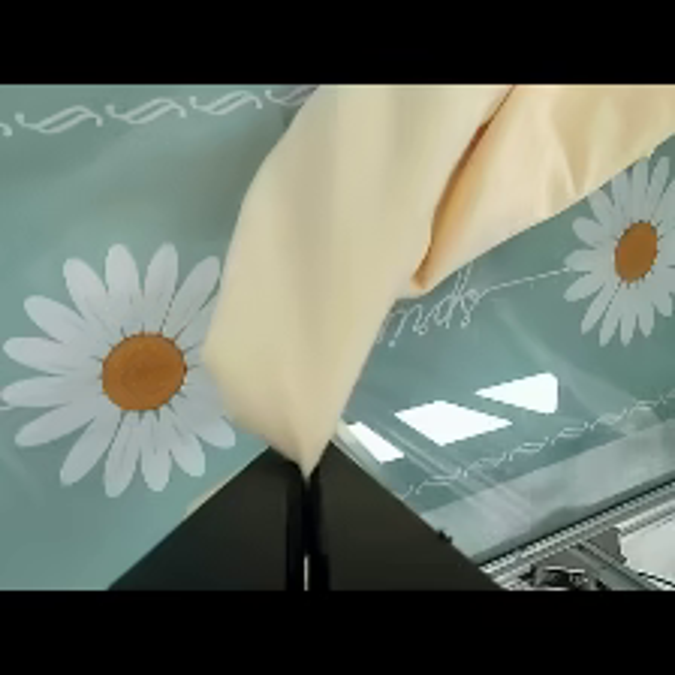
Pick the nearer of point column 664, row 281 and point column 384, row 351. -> point column 384, row 351
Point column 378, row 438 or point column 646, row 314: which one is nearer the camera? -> point column 378, row 438
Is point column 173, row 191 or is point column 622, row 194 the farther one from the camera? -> point column 622, row 194
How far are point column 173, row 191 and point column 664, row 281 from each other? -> 33.4 cm
